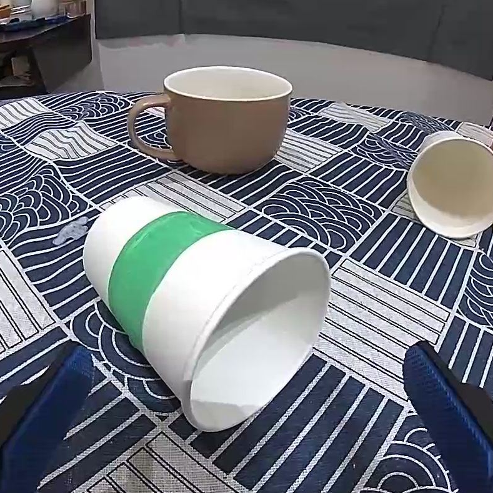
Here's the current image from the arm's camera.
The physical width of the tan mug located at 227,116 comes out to 11.5 cm.
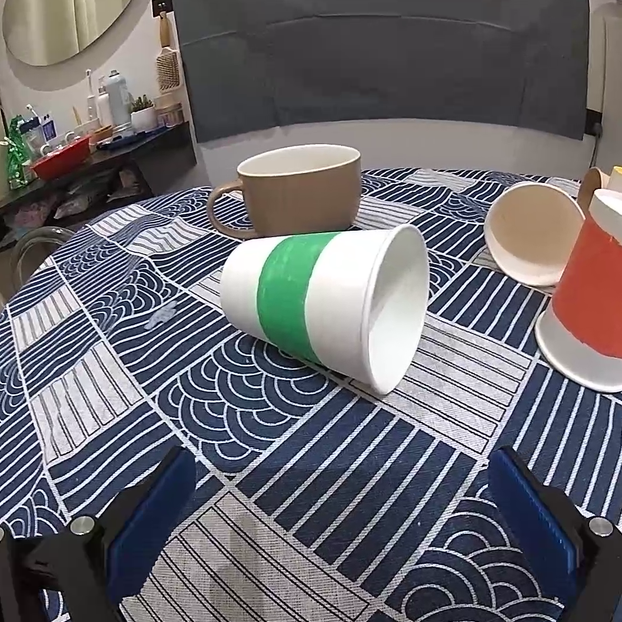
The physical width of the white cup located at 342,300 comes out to 6.1 cm.
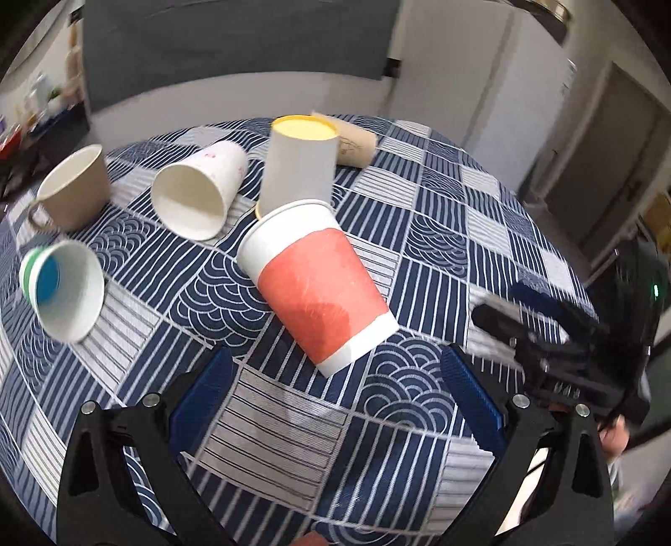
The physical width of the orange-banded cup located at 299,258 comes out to 5.6 cm.
